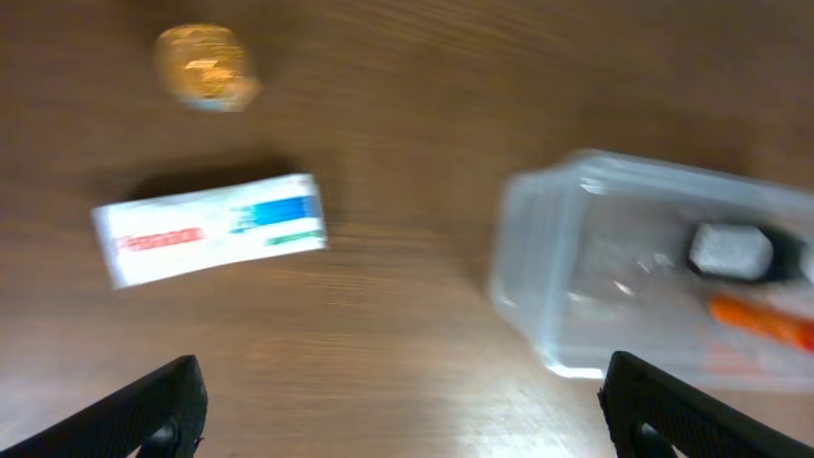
Operator: What lateral correction lines the TCP up with the orange tube at (765, 322)? Answer in cm. Round it. Don't use digits.
Robot: Right: thirty-one centimetres.
Operator: Sideways move to line up with the container at (598, 291), please. Answer in cm. Round it. Don't use digits.
Robot: Right: seventeen centimetres.
Operator: What distance separates the orange tube at (765, 322) from the camera? Answer in cm. Round it. Don't use digits.
Robot: Thirty-five centimetres.
Operator: Along the approach direction, how far must the gripper still advance to reach the container at (598, 291)? Answer in cm. Round it. Don't use digits.
Robot: Twenty-three centimetres.
